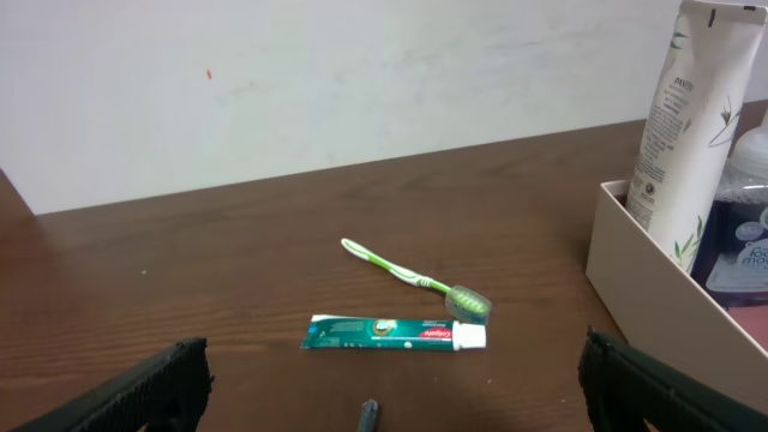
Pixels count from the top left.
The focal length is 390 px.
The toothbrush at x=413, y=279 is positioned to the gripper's right.
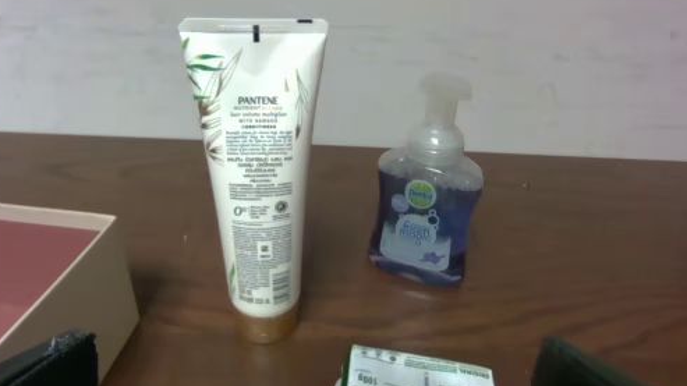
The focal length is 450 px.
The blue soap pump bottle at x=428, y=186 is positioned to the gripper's right.
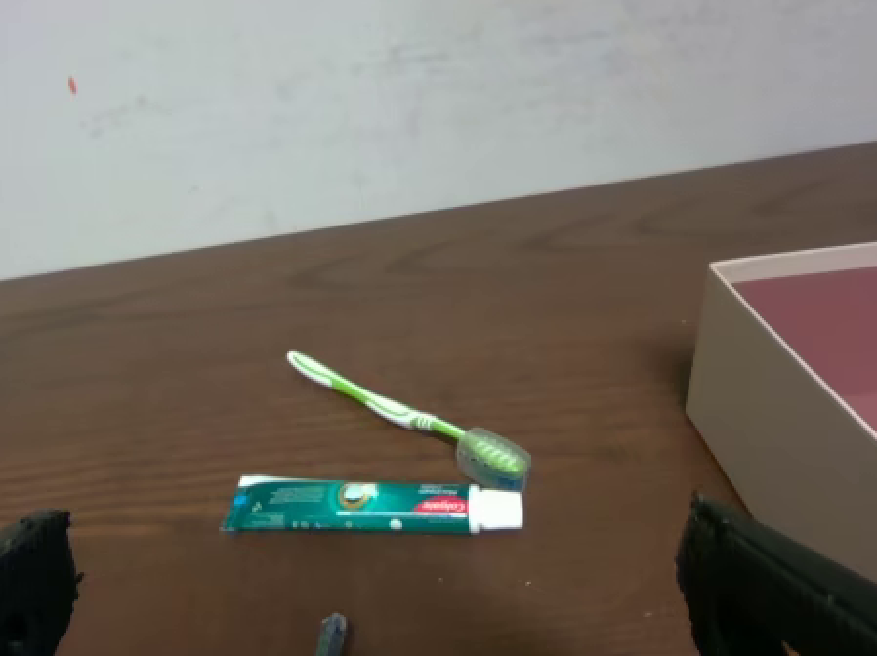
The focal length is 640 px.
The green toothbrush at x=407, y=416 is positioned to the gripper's right.
